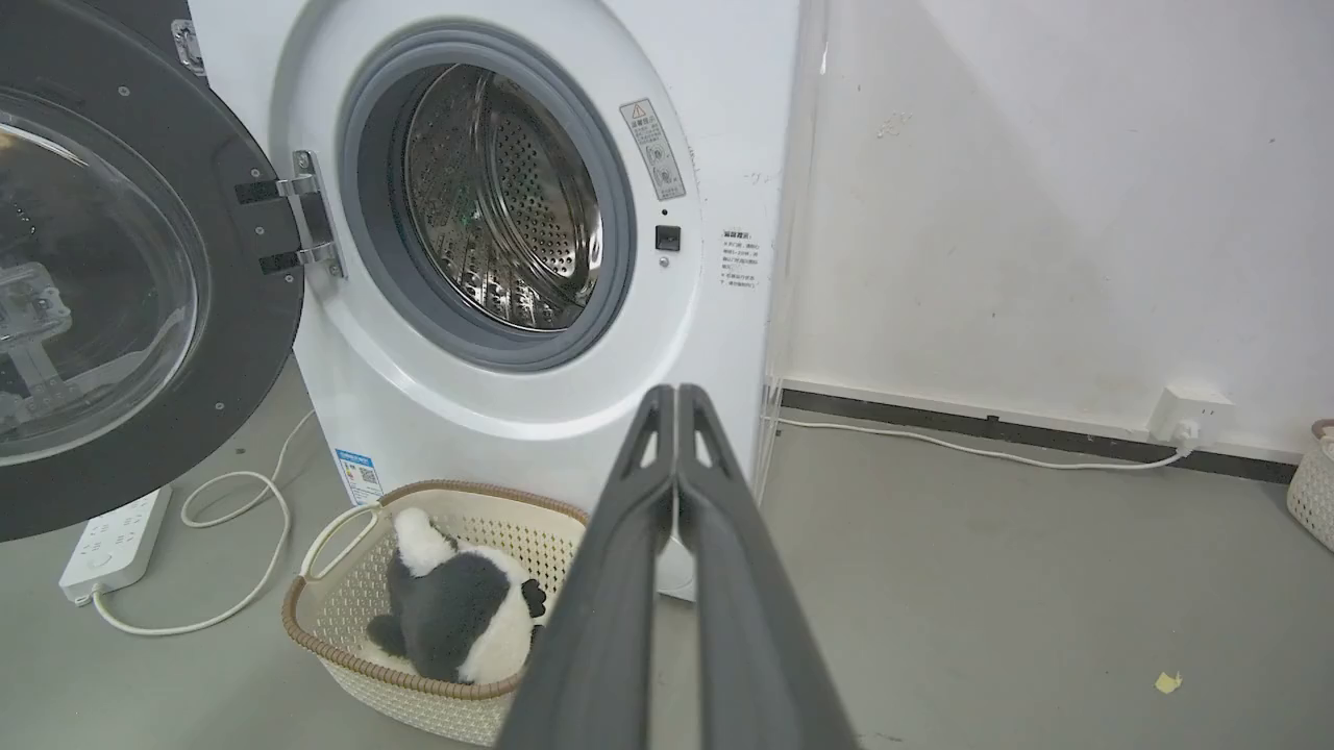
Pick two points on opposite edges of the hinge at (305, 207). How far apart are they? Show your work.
Physical size ≈ 11.9 cm
Endpoints: (302, 265), (308, 152)
Size in the image = √((308 − 302)² + (265 − 152)²) = 113 px
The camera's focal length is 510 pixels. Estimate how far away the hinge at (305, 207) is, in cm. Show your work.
Depth = focal length × physical size / size in the image = 510 × 11.9 / 113 = 53.7 cm
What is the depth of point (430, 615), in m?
0.528
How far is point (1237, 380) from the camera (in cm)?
80.2
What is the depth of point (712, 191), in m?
0.404
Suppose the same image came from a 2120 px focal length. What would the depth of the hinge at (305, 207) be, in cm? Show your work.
Depth = focal length × physical size / size in the image = 2120 × 11.9 / 113 = 223.3 cm
